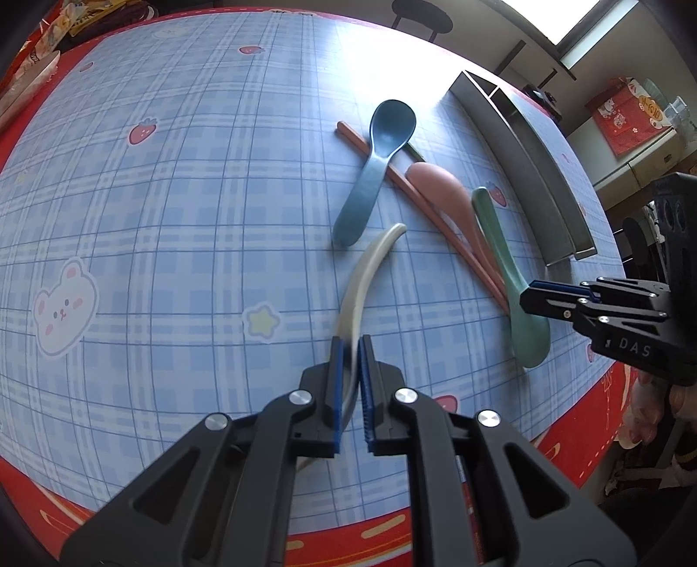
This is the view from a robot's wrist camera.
> How far into the scene is point x=485, y=366, counting from the camera, in centimeters?
16.5 centimetres.
> I'm wondering how far point x=505, y=434 is from point x=475, y=331. [centimeters]
12.2 centimetres.
> Please identify which of point x=509, y=136 and point x=505, y=434 is nearest the camera.
Point x=505, y=434.
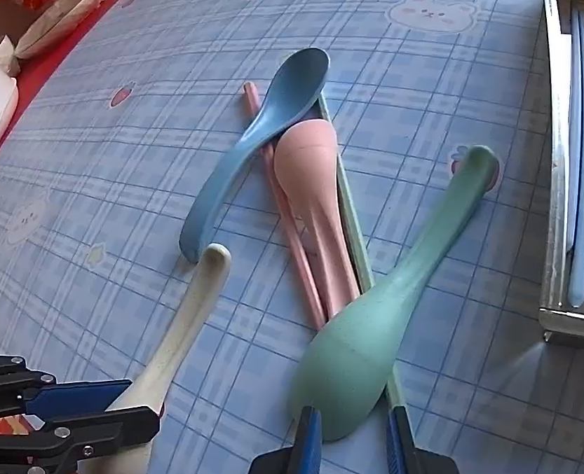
> How far into the scene is the pink spoon at x=315, y=192, counting from the camera, in centimeters?
20.7 centimetres.
> I'm wondering how far the blue spoon at x=293, y=90 is from the green spoon at x=389, y=304. [centimeters]
14.9 centimetres.
> Please identify which of the blue spoon at x=293, y=90 and the green spoon at x=389, y=304 is nearest the camera.
The green spoon.
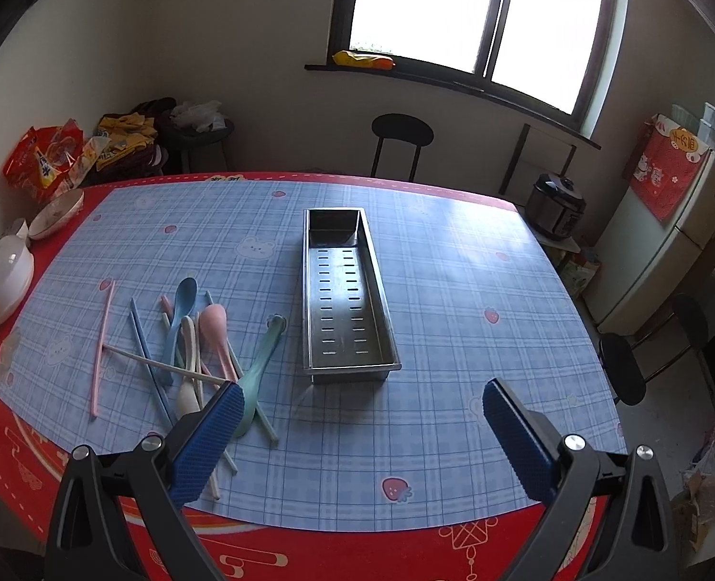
> How far into the scene is the metal tray at x=345, y=290, counting from the camera, in centimeters?
40.0 centimetres.
> I'm wondering how far the metal tray at x=345, y=290 is from point x=275, y=169. [centimeters]
113.7 centimetres.
> Please identify which of point x=157, y=291 and point x=465, y=213 is nearest the camera.
Point x=157, y=291.
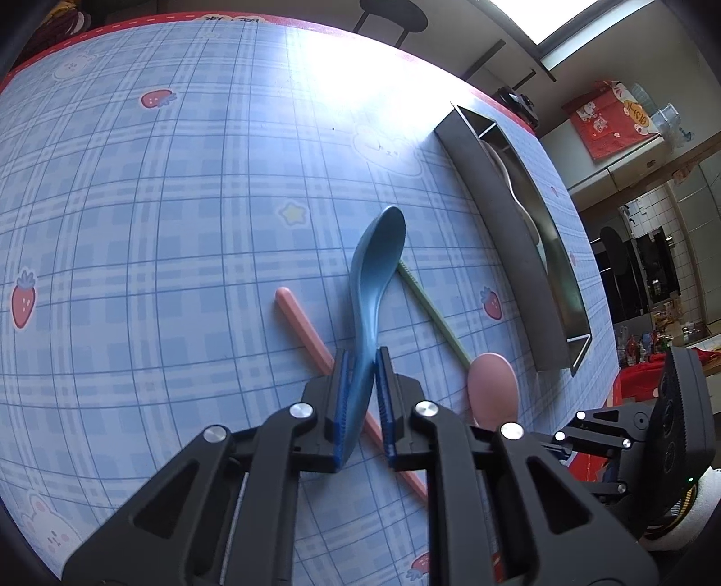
> How far into the scene is point x=365, y=509, counting from the camera, in centimeters?
11.6 centimetres.
> I'm wondering how far point x=409, y=281 is from point x=268, y=160. [centimeters]
11.7 centimetres.
> Please identify which of the blue spoon at x=376, y=270 and point x=362, y=329 is nearest the camera.
Point x=362, y=329.
